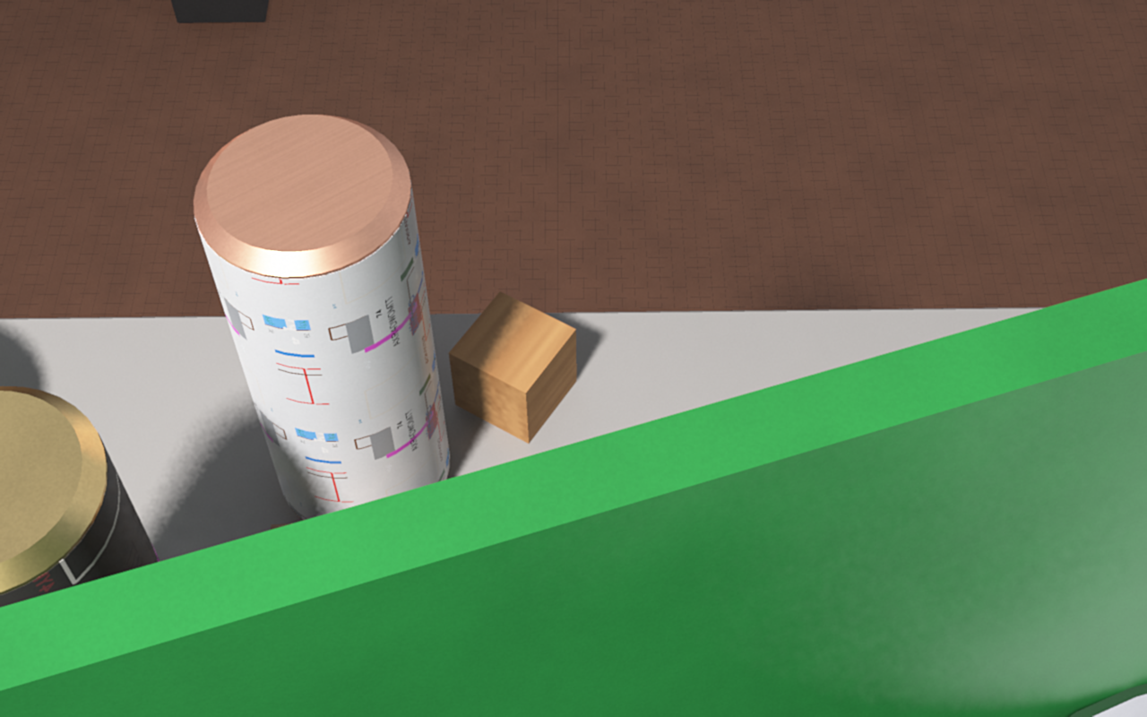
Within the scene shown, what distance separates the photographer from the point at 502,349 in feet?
1.54

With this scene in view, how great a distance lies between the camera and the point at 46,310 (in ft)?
5.18

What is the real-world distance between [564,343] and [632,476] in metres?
0.25

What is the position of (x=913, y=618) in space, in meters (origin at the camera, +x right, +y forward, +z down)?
(0.064, 0.287, 0.049)

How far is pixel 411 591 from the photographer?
0.706 feet

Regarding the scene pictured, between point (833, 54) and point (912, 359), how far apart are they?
1624 millimetres

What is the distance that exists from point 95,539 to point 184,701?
114mm

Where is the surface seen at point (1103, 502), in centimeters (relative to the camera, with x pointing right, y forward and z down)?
(9.5, 27.2, 2.6)

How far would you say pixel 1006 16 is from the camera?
71.97 inches

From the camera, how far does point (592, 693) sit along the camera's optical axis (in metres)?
0.27

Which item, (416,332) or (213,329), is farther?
(213,329)

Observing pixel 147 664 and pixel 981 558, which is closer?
pixel 147 664

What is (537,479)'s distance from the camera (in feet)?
0.72

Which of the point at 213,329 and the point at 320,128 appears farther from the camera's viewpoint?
the point at 213,329

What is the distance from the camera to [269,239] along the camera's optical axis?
1.175ft

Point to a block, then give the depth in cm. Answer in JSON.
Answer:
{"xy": [513, 367], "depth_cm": 46.6}

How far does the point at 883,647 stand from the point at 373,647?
11.4 cm

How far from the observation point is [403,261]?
0.38m
